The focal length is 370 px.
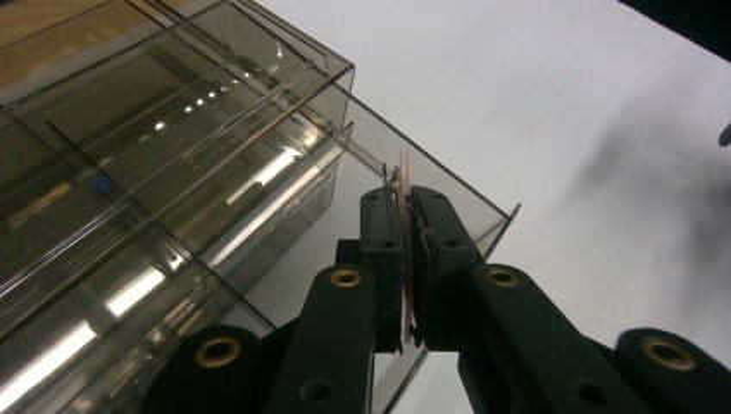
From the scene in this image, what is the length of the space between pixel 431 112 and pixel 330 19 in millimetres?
118

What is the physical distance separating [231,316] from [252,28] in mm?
129

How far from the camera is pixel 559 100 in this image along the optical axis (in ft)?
0.999

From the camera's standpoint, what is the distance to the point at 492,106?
0.287 meters

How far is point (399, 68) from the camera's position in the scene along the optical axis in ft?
0.947

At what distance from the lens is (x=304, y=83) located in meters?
0.126

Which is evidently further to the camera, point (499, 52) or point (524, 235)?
point (499, 52)

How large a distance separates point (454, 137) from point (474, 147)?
0.016m

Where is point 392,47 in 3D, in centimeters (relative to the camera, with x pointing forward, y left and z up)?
(29.8, -2.3, 12.7)

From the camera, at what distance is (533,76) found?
0.313 meters

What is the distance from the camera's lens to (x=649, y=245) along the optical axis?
0.249 meters

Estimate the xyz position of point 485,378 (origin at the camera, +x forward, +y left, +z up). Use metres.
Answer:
(0.067, -0.022, -0.031)

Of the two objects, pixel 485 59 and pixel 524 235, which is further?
pixel 485 59

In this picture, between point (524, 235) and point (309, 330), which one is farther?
point (524, 235)

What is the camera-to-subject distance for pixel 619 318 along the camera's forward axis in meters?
0.219

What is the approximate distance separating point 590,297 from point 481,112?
0.479 ft

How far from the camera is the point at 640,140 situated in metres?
0.300

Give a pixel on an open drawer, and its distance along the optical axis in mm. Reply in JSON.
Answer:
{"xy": [481, 207], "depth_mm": 123}

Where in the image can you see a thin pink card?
(406,176)
